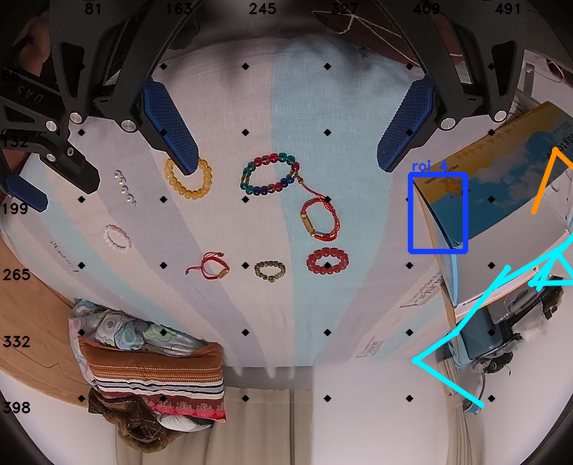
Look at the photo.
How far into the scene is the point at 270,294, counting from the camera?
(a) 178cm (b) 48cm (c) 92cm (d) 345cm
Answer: b
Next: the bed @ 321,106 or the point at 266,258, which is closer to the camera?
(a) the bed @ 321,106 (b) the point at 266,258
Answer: a
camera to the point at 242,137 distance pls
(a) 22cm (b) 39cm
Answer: a
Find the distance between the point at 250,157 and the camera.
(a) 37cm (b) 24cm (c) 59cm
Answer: b
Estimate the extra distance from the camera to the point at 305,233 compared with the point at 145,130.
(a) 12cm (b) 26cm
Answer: b
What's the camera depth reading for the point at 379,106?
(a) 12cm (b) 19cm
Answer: b
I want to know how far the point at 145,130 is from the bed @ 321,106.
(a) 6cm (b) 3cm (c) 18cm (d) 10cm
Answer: c
